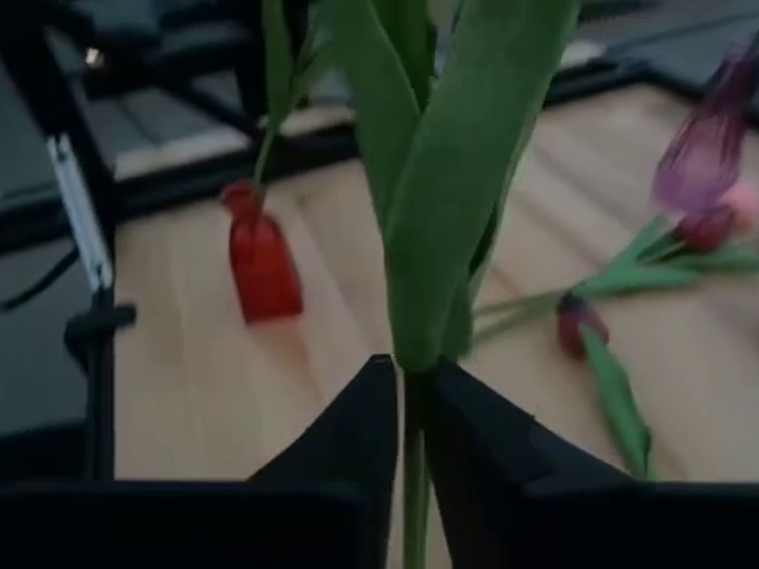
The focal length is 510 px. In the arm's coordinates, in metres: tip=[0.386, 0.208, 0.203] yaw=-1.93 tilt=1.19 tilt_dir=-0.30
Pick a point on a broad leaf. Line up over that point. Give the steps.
Broad leaf: at (446, 206)
Spot straight below the gripper: (414, 372)
Gap right in the picture ~ 0.010 m
Gap up in the picture ~ 0.019 m
Picture right, in the arm's axes = (cos(yaw), sin(yaw)) = (cos(-1.93), sin(-1.93)) = (-0.352, -0.936)
Picture up, in the arm's axes = (-sin(yaw), cos(yaw)) = (0.936, -0.352)
Move = gap right * picture right + gap up * picture up = 0.010 * (-0.352, -0.936) + 0.019 * (0.936, -0.352) = (0.014, -0.016) m
Target = tip + move = (0.386, 0.208) + (0.014, -0.016) = (0.400, 0.192) m
Length of the move = sqrt(0.014**2 + (-0.016)**2) = 0.021 m
Lined up to begin with (within 0.02 m)? 0.021 >= 0.02, so no
